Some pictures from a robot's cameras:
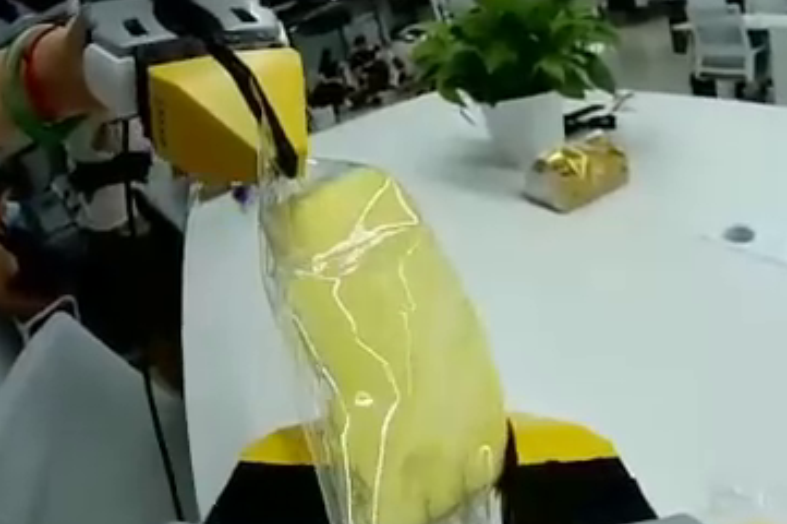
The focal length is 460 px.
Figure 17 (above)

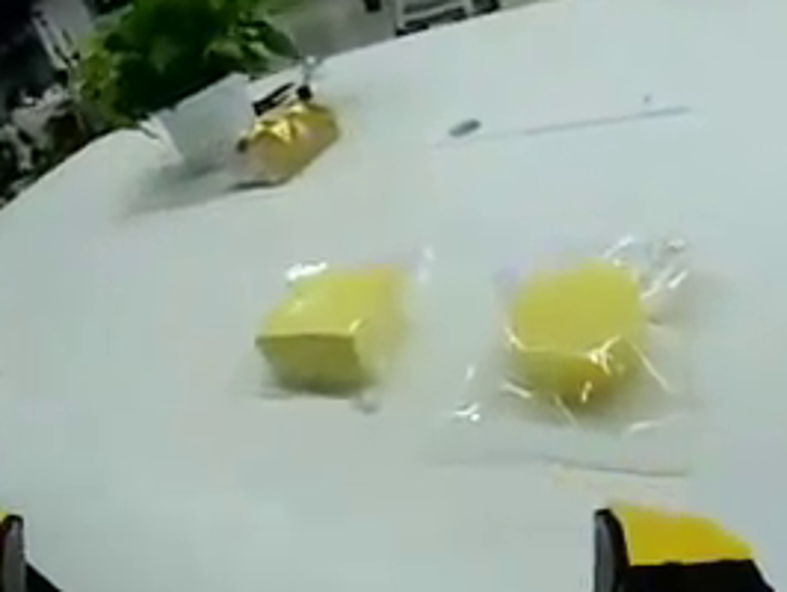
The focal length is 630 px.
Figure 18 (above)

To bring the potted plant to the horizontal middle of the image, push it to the right.
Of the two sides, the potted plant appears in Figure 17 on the right.
